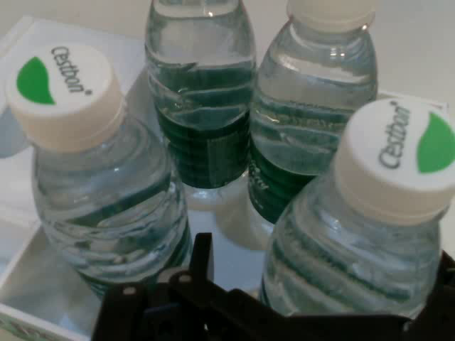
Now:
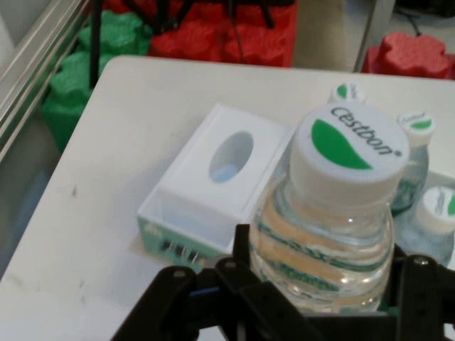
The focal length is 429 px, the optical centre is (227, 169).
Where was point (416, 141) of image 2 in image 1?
[340, 17]
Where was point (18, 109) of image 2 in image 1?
out of view
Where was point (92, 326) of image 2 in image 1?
out of view
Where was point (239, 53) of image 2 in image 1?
out of view
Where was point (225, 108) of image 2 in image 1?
[38, 24]
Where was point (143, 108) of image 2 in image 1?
out of view
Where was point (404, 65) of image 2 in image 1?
out of view
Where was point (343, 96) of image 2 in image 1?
out of view
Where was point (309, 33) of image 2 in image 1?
out of view
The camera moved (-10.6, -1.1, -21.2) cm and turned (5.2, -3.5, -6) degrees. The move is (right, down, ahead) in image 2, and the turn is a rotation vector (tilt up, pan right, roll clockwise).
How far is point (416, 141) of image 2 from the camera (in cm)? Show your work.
In image 1: (340, 17)
Lens distortion: small
Without the rotation = (340, 17) rotated by (-5.2, 3.5, 6) degrees = (378, 71)
Shift in y = 71 - 141 = -70 px
Pixels from centre = 71 - 169 = -98 px
Depth = (focal length * move down - pixels from centre * move ahead) / shift = (429 * (-1.1) - (-98) * (-21.2)) / (-70) = (-471.9 - 2077.6) / (-70) = -2549.5 / (-70) = 36.4 cm
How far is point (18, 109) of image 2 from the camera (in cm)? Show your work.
In image 1: out of view, so can't triangulate
Estimated depth: about 72.3 cm
